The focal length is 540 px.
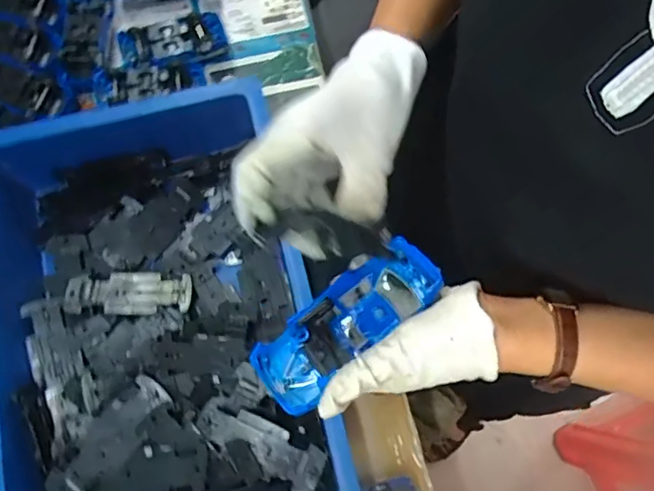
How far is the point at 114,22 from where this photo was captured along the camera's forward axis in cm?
70.5

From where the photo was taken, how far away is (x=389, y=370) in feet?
1.042

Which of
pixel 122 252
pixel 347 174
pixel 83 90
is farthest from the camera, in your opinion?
pixel 83 90

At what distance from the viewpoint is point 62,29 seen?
68.0 centimetres

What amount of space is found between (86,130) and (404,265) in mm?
381

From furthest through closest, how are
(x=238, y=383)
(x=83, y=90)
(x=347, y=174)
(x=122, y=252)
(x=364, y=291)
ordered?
(x=83, y=90)
(x=122, y=252)
(x=238, y=383)
(x=364, y=291)
(x=347, y=174)

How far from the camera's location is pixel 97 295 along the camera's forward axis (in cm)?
56.1

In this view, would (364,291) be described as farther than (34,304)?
No

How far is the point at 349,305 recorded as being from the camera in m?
0.384

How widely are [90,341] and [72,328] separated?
0.073 ft

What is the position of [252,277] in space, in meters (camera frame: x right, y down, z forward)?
(-0.083, 0.035, 0.599)

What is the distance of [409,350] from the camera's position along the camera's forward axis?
0.317m

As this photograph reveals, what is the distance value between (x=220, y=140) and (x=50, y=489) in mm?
398

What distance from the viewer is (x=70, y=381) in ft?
1.810

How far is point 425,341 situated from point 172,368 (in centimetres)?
31.3

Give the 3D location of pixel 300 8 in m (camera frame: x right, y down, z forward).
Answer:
(-0.036, -0.319, 0.724)

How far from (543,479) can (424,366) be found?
44.06 inches

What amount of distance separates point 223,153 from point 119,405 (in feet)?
1.008

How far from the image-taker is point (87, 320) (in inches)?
22.08

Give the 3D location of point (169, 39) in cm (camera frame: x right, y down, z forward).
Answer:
(-19.6, -25.6, 66.7)

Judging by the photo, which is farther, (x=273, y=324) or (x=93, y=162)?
(x=93, y=162)

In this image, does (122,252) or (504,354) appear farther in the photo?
(122,252)

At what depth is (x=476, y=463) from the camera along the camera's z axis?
49.30 inches
